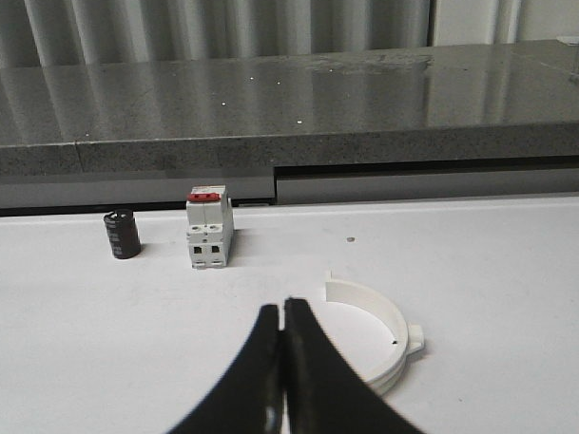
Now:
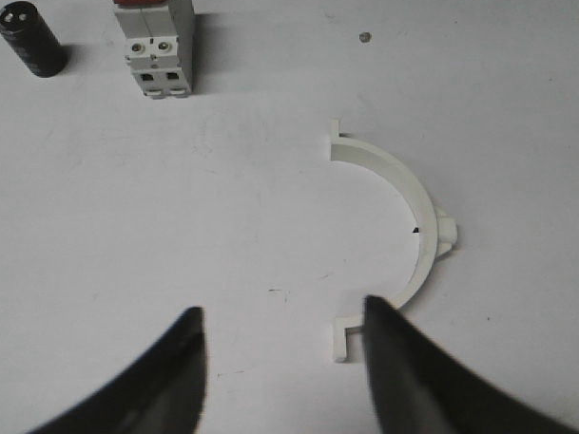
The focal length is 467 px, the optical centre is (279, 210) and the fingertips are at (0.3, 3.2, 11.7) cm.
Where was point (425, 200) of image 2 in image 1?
[398, 316]
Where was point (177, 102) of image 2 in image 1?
[215, 271]
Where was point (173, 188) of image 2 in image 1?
[205, 317]
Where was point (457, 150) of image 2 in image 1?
[422, 296]
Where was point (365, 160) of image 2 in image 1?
[352, 296]
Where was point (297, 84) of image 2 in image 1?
[302, 261]
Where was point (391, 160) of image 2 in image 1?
[370, 291]
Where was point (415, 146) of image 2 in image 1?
[391, 293]
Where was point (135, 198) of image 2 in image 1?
[175, 323]
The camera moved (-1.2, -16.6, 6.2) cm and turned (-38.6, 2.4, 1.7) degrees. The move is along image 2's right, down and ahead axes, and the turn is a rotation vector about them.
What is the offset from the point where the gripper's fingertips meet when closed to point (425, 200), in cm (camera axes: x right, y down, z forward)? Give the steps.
Same point in image 1: (398, 316)
Lens distortion: small
With the camera's turn undone = (398, 316) rotated by (38.6, -2.4, -1.7) degrees = (384, -19)
Parallax in y = -19 - 200 = -219 px
Pixels from centre = -19 - 210 = -229 px
Depth = (focal length × move down - pixels from centre × move ahead) / parallax = (467 × (-16.6) - (-229) × 6.2) / (-219) = (-7752.2 - (-1419.8)) / (-219) = -6332.4 / (-219) = 28.9 cm
Right of the camera = (x - centre x) × depth / focal length = (425 - 279) × 28.9 / 467 = 9.0 cm
Down from the camera = (y - centre y) × depth / focal length = (200 - 210) × 28.9 / 467 = -0.6 cm
Offset = (right, down, depth) - fingertips = (9.0, -0.6, 28.9) - (0.3, 3.2, 11.7) = (8.7, -3.8, 17.2) cm
Would closing now pinch that exact spot? no
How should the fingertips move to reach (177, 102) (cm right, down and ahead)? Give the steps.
Same point in image 1: (215, 271)
Lens distortion: small
With the camera's turn undone = (215, 271) rotated by (38.6, -2.4, -1.7) degrees = (179, -70)
Parallax in y = -70 - 102 = -172 px
Pixels from centre = -70 - 210 = -280 px
Depth = (focal length × move down - pixels from centre × move ahead) / parallax = (467 × (-16.6) - (-280) × 6.2) / (-172) = (-7752.2 - (-1736)) / (-172) = -6016.2 / (-172) = 35.0 cm
Right of the camera = (x - centre x) × depth / focal length = (177 - 279) × 35.0 / 467 = -7.6 cm
Down from the camera = (y - centre y) × depth / focal length = (102 - 210) × 35.0 / 467 = -8.1 cm
Offset = (right, down, depth) - fingertips = (-7.6, -8.1, 35.0) - (0.3, 3.2, 11.7) = (-7.9, -11.3, 23.3) cm
Would closing now pinch that exact spot? no
